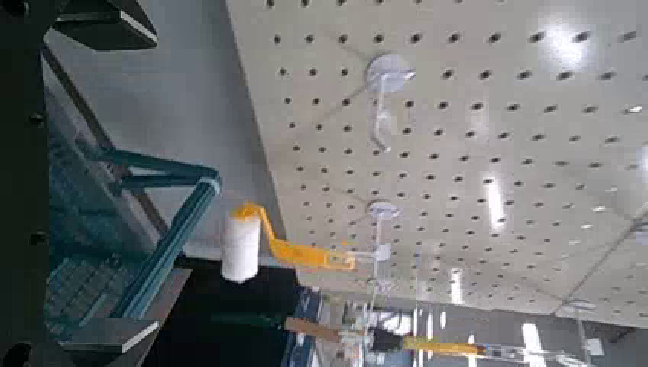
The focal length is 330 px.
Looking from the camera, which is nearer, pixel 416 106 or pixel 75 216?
pixel 416 106

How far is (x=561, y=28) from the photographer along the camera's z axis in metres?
0.234

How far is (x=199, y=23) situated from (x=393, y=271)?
1.311ft

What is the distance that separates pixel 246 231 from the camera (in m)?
0.369

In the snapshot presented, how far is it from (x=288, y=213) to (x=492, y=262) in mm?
276

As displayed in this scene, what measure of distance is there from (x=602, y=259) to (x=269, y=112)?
422mm

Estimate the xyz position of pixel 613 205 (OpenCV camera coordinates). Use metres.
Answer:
(0.290, 0.018, 0.332)

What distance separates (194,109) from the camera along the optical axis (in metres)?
0.397

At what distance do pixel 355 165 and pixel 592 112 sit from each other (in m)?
0.212

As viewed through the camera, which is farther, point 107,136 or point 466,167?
point 107,136

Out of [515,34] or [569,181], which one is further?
[569,181]

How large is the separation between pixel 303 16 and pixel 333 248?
31.2 cm

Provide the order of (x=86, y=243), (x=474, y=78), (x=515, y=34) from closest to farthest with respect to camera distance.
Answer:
(x=515, y=34) → (x=474, y=78) → (x=86, y=243)

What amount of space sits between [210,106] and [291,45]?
0.502 ft

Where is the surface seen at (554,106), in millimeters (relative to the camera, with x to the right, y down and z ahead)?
(190, -68, 274)

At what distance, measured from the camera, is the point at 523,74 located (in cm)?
26.3

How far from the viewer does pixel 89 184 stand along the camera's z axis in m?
0.312

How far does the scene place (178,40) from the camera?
33.9cm

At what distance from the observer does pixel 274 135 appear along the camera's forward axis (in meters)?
0.356

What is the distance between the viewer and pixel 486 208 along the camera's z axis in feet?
1.207

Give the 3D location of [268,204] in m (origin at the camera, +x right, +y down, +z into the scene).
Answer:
(-0.086, 0.025, 0.492)

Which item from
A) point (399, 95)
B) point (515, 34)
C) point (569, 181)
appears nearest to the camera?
point (515, 34)

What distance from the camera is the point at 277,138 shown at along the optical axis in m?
0.357
